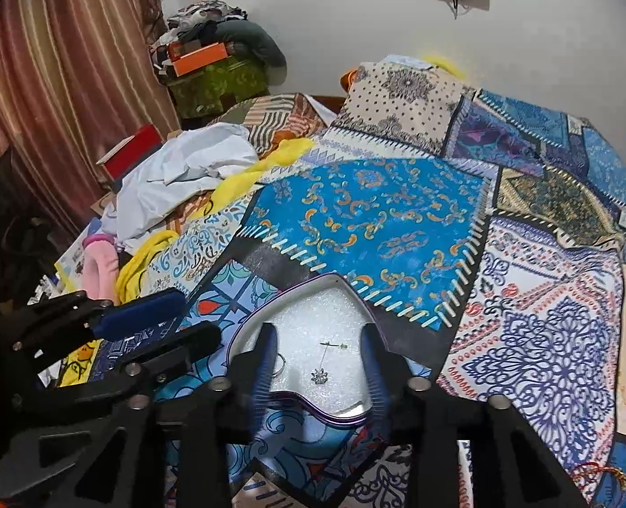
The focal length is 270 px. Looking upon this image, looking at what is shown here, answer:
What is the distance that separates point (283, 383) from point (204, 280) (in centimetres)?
13.1

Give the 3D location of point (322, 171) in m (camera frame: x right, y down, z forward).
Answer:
(0.010, -0.089, 0.289)

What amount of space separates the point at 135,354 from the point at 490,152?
0.588 m

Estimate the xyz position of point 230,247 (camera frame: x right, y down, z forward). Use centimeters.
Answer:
(-8.1, -0.7, 26.3)

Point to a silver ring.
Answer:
[278, 364]

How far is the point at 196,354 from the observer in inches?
4.60

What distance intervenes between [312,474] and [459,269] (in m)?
0.188

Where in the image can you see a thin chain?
(321, 375)

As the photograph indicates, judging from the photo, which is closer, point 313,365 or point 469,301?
point 313,365

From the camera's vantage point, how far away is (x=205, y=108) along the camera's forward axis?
4.322ft

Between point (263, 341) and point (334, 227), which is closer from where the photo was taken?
point (263, 341)

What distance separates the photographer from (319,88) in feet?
4.642

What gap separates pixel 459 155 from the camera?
0.423 meters

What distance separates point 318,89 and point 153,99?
3.330ft

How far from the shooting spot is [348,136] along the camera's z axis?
489 mm

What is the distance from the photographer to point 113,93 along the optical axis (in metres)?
1.087

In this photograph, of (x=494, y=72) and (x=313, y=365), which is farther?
(x=494, y=72)

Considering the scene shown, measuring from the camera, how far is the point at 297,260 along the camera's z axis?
0.757ft

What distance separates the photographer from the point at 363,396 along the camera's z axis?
5.38 inches
